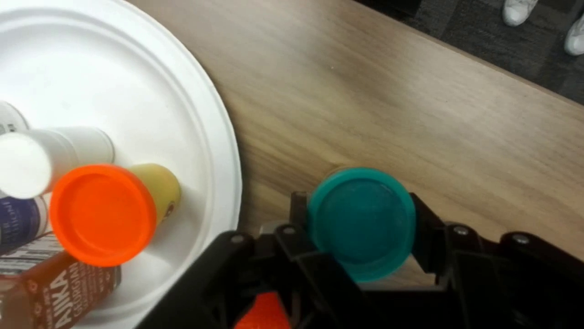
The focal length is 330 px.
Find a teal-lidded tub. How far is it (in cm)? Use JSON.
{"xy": [362, 230], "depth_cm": 15.0}
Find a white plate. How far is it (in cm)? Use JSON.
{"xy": [137, 92], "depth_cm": 20.4}
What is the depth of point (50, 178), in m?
0.16
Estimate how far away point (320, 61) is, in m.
0.20
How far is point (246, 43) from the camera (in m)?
0.20
